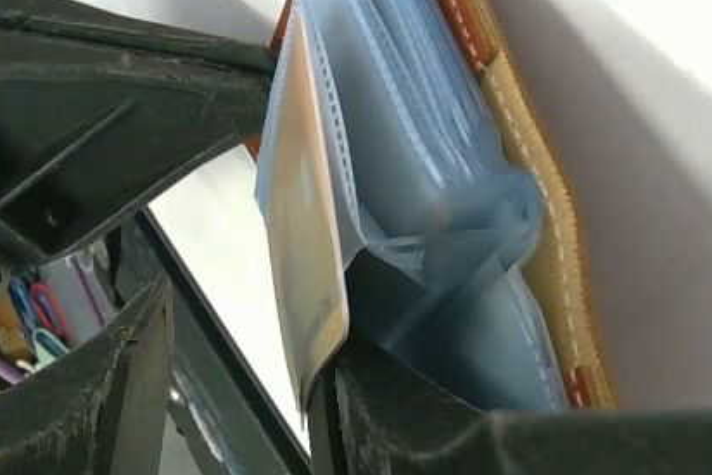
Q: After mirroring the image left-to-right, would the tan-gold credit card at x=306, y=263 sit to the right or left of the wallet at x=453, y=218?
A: Right
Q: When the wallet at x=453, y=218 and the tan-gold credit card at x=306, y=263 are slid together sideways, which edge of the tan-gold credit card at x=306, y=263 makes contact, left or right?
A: Right
